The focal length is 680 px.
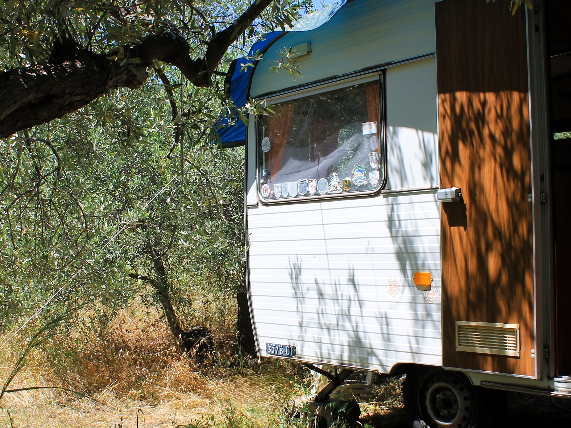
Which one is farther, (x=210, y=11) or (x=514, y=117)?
(x=210, y=11)

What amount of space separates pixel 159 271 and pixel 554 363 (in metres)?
4.59

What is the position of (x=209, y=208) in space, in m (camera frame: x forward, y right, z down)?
(7.21, -0.82, -0.06)

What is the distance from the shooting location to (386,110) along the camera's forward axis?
471 cm

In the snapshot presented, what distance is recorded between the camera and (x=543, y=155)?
3.97m

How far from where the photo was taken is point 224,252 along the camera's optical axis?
7.54 metres

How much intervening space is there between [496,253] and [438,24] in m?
1.53

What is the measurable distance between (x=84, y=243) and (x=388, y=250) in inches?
104

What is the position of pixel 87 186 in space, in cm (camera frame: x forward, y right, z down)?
(620, -184, -25)

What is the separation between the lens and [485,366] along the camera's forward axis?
4065 mm

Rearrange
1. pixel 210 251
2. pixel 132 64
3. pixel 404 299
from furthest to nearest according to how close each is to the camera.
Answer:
pixel 210 251, pixel 404 299, pixel 132 64

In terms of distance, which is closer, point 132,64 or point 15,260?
point 132,64

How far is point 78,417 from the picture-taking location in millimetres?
5842

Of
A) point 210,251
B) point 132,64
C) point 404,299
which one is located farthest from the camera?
point 210,251

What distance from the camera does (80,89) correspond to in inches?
139

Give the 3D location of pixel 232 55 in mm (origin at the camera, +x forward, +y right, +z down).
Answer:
(7653, -599, -1795)

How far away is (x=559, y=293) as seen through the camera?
4507 millimetres

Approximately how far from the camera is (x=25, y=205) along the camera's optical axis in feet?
15.5

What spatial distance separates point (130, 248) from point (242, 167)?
1.64m

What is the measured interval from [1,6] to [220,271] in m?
4.50

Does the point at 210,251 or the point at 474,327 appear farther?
the point at 210,251

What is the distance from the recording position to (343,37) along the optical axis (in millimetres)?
5032

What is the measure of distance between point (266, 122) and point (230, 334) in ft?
11.2
